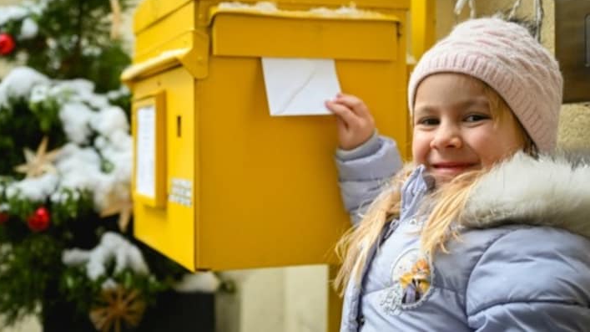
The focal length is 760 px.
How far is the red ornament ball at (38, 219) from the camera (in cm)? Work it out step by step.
Opposite edges: (40, 206), (40, 231)
True span ≈ 6.8 cm
Span in pixels = 231 - 206 = 25 px
Distance = focal length * true span / span in pixels = 760 * 6.8 / 25 = 206.7 cm
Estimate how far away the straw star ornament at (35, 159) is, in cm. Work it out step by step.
Opposite edges: (46, 136), (26, 177)
True span ≈ 12.9 cm
Span in pixels = sqrt((46 - 26)^2 + (177 - 136)^2) = 46 px
Distance = focal length * true span / span in pixels = 760 * 12.9 / 46 = 213.1 cm
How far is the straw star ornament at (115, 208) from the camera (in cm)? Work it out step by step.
Opposite edges: (120, 193), (121, 231)
True span ≈ 10.5 cm
Span in pixels = sqrt((121 - 120)^2 + (231 - 193)^2) = 38 px
Distance = focal length * true span / span in pixels = 760 * 10.5 / 38 = 210.0 cm
